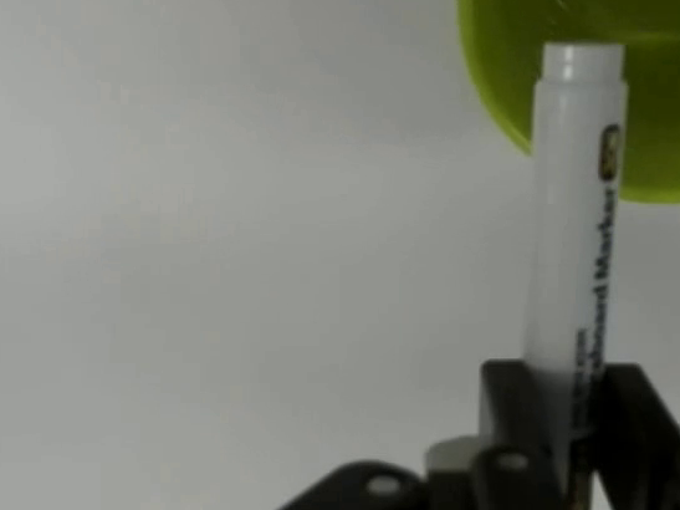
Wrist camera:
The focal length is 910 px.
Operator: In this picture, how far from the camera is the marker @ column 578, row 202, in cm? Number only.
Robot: 15.0
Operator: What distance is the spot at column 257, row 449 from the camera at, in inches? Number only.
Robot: 16.0
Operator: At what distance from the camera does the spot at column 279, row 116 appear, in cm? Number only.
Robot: 31.5
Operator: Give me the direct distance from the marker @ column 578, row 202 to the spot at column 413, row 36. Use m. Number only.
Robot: 0.152
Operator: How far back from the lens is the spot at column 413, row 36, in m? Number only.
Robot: 0.289
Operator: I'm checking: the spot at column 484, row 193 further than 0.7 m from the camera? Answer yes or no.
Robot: No.
